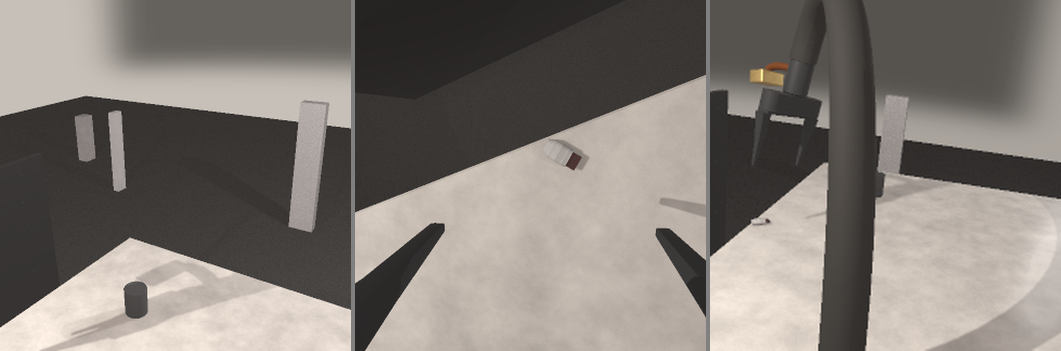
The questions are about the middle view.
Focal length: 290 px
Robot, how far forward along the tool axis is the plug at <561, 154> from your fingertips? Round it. 4 in
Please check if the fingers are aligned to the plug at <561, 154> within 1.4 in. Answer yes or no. yes
